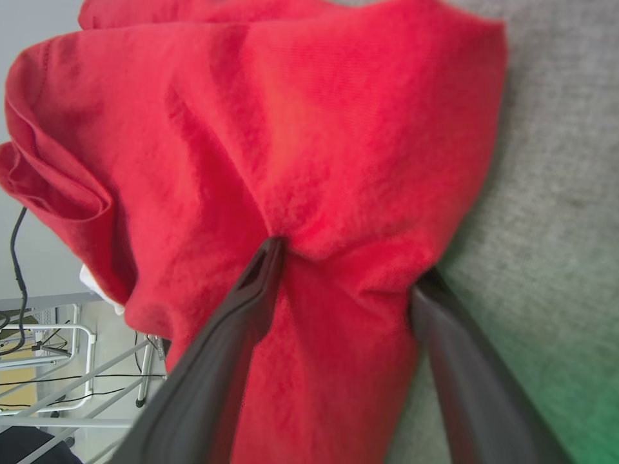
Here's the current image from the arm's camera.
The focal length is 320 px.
Q: Compute the depth of point (x=549, y=178) in camera coordinates. (in meters) Use a full sentence.
A: The depth of point (x=549, y=178) is 0.068m.
Q: Can you tell how much farther the camera is from point (x=216, y=278) than from point (x=600, y=120)? (in meters) Use a full sentence.
A: Relative to point (x=600, y=120), point (x=216, y=278) is further back by 0.072m.
Q: Distance from point (x=560, y=94) to point (x=600, y=120)? (in meters) Use a full sentence.
A: From point (x=600, y=120) to point (x=560, y=94) it is 0.011m.
Q: Point (x=560, y=94) vs point (x=79, y=131): is the first one farther from the camera?
A: no
Q: Point (x=62, y=158) is it farther from camera than point (x=596, y=84)?
A: yes
